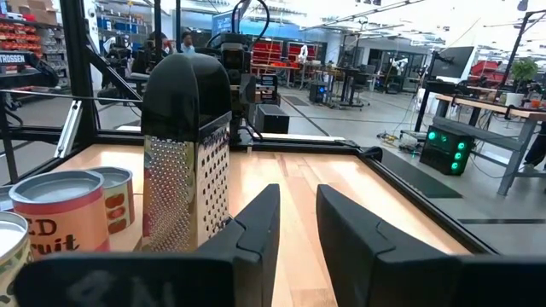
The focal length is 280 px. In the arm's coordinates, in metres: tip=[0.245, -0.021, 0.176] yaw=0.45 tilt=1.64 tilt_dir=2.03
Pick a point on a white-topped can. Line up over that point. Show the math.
White-topped can: at (15, 255)
Going straight down, the gripper lands: below the image
Error right in the image ≈ -0.143 m
Error up in the image ≈ 0.024 m
Image right, in the arm's axes = (cos(yaw), sin(yaw)) = (cos(0.45), sin(0.45)) = (0.900, 0.435)
Image up, in the arm's axes = (-sin(yaw), cos(yaw)) = (-0.435, 0.900)
Move = error right · image right + error up · image up = -0.143 · (0.900, 0.435) + 0.024 · (-0.435, 0.900) = (-0.139, -0.041) m
New position = tip + move = (0.245, -0.021) + (-0.139, -0.041) = (0.106, -0.062) m
Distance to move = √((-0.139)² + (-0.041)²) = 0.145 m
Lined up already (within 0.02 m)? 0.145 ≥ 0.02, so no
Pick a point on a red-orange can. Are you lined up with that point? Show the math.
Red-orange can: at (57, 199)
Going straight down, the gripper lands: below the image
Error right in the image ≈ -0.183 m
Error up in the image ≈ 0.103 m
Image right, in the arm's axes = (cos(yaw), sin(yaw)) = (cos(0.45), sin(0.45)) = (0.900, 0.435)
Image up, in the arm's axes = (-sin(yaw), cos(yaw)) = (-0.435, 0.900)
Move = error right · image right + error up · image up = -0.183 · (0.900, 0.435) + 0.103 · (-0.435, 0.900) = (-0.210, 0.013) m
New position = tip + move = (0.245, -0.021) + (-0.210, 0.013) = (0.035, -0.008) m
Distance to move = √((-0.210)² + 0.013²) = 0.210 m
Lined up (within 0.02 m)? 0.210 ≥ 0.02, so no
